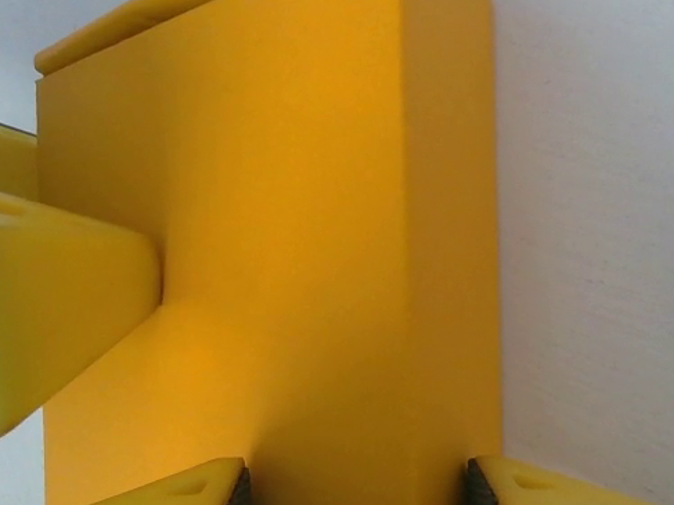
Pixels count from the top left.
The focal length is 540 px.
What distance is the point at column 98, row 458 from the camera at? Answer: ~4.6 in
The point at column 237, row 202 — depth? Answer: ~3.7 in
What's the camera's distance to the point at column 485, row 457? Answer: ~3.4 in
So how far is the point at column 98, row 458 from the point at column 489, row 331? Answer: ~3.4 in
